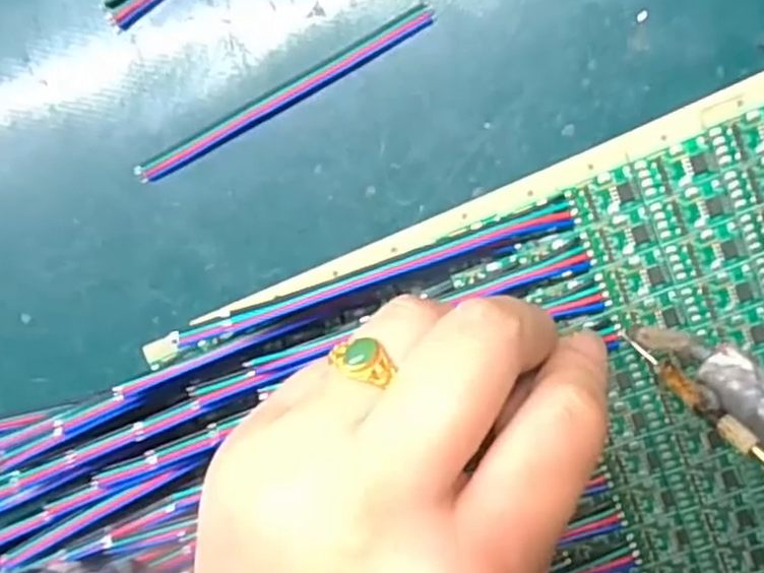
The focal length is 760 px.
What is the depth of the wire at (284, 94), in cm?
22.3
